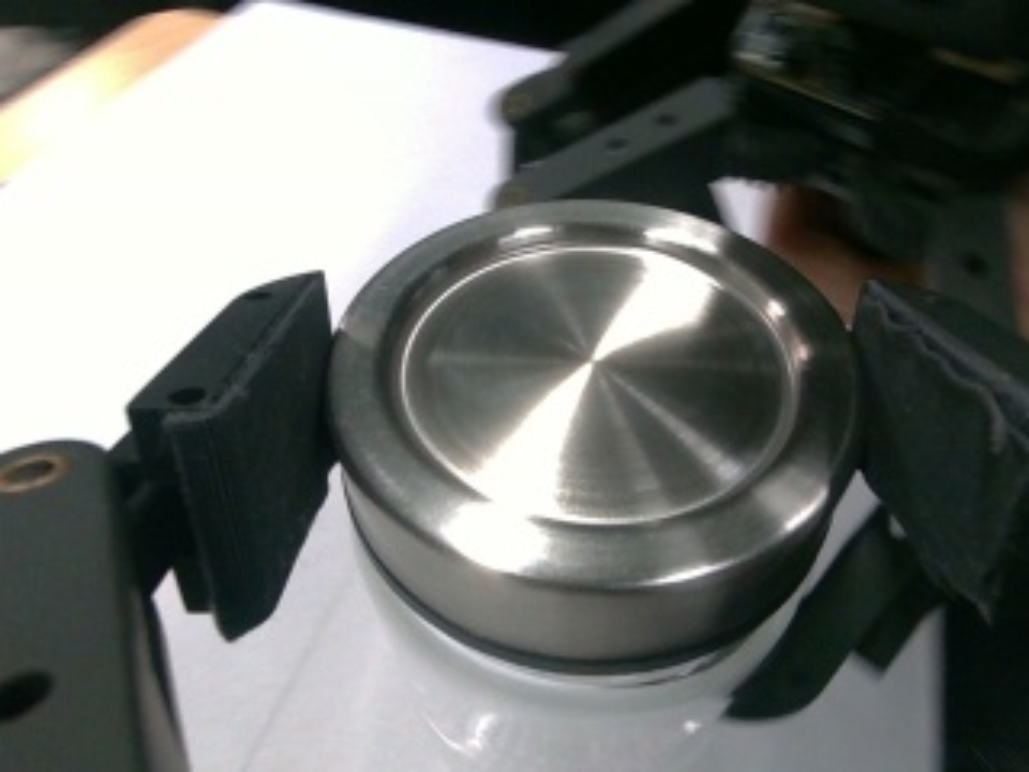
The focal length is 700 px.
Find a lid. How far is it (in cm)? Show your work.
Location: (596, 387)
Edge pixels: (339, 437), (856, 437)
Size in pixels = 856 − 339 = 517 px
True size ≈ 6.4 cm
Distance = focal length × true size / size in pixels = 700 × 6.4 / 517 = 8.7 cm
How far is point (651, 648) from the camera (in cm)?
8.6
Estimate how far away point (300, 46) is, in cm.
50.7
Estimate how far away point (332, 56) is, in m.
0.498
